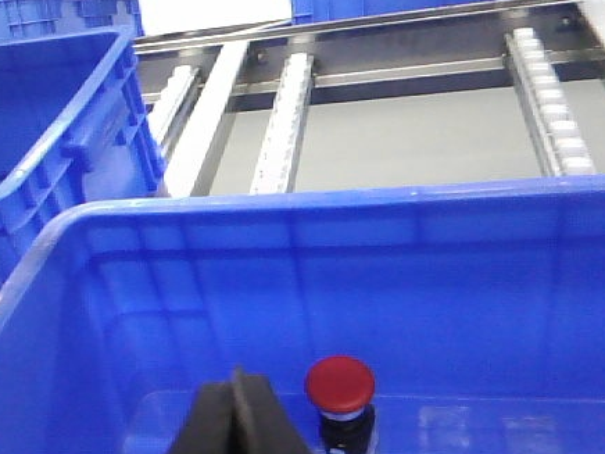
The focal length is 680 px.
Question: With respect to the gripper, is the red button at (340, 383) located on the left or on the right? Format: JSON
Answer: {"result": "right"}

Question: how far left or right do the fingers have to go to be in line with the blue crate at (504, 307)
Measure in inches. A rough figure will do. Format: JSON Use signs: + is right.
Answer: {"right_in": 6}

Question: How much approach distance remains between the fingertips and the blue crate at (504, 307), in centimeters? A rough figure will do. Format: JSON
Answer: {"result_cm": 26}

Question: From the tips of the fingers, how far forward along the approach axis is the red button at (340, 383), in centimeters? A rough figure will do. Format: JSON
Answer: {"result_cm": 23}

